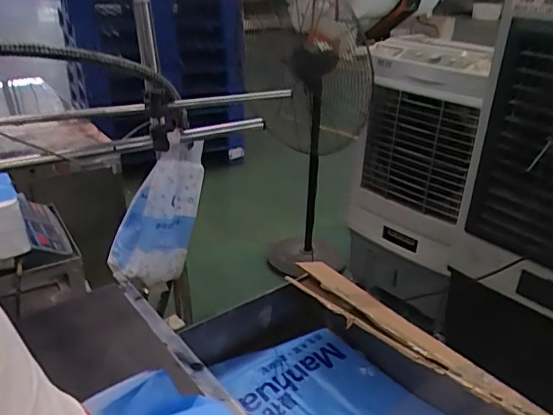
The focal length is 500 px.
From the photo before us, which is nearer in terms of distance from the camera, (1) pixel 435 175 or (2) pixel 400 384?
(2) pixel 400 384

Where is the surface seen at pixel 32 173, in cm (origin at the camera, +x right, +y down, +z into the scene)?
(-81.7, -11.5, 168.7)

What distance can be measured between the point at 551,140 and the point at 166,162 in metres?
1.244

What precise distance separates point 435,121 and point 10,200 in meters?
1.609

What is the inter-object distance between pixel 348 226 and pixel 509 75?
94.0 cm

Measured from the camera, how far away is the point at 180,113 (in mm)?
937

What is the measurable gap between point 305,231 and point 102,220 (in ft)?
4.055

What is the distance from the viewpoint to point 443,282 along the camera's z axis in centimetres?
206.0

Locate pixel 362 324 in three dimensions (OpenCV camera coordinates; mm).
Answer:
(142, 192, 827)

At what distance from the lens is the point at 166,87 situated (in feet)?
2.871

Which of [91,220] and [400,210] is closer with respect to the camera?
[91,220]

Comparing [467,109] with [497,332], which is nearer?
[497,332]

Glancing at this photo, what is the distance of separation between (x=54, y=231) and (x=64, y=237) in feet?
0.115

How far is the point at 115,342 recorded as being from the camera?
869mm

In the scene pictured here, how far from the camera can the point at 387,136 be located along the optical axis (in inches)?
88.91

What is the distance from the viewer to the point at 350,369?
0.989 meters

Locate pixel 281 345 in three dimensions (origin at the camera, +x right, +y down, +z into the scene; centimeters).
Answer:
(0.9, 28.0, 102.0)

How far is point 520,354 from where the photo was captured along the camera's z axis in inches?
69.46

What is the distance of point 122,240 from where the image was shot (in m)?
1.031

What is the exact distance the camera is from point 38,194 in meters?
1.678

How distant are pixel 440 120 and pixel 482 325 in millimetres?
824

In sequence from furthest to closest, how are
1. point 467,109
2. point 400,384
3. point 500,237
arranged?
point 467,109
point 500,237
point 400,384

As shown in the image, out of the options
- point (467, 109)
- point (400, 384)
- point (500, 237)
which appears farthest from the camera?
point (467, 109)
